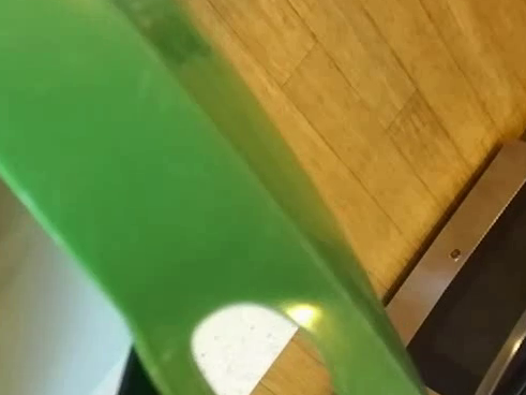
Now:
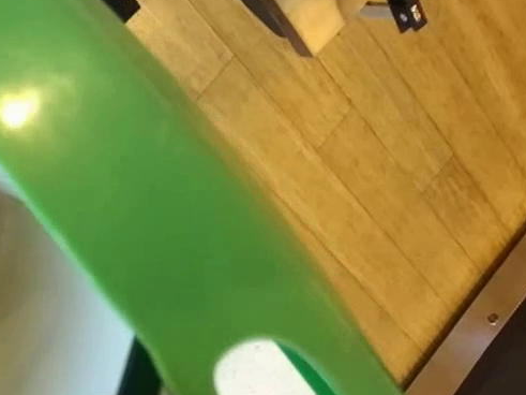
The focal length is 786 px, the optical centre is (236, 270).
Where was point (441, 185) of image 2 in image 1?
[405, 121]
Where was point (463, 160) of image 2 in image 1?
[426, 96]
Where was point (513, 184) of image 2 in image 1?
[474, 119]
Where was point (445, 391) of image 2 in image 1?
[409, 326]
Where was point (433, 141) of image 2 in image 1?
[396, 76]
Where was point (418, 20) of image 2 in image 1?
out of view
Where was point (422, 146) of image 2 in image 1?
[386, 82]
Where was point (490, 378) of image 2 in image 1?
[453, 312]
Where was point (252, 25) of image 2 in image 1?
out of view
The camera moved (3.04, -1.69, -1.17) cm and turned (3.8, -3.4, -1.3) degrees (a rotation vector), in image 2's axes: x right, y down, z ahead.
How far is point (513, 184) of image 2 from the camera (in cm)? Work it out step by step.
Same point in image 1: (474, 119)
Lens distortion: small
Without the rotation = (474, 119) rotated by (-3.8, 3.4, 1.3) degrees = (526, 176)
Shift in x = 526 - 513 = 13 px
Pixels from centre = 526 - 236 = 290 px
Depth = (focal length * move right - pixels from centre * move ahead) / shift = (786 * 3.04 - 290 * (-1.17)) / 13 = (2389.44 - (-339.3)) / 13 = 2728.74 / 13 = 209.9 cm
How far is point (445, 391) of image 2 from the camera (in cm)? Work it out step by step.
Same point in image 1: (409, 326)
Lens distortion: small
Without the rotation = (409, 326) rotated by (-3.8, 3.4, 1.3) degrees = (458, 385)
Shift in x = 458 - 445 = 13 px
Pixels from centre = 458 - 236 = 222 px
Depth = (focal length * move right - pixels from centre * move ahead) / shift = (786 * 3.04 - 222 * (-1.17)) / 13 = (2389.44 - (-259.74)) / 13 = 2649.18 / 13 = 203.8 cm
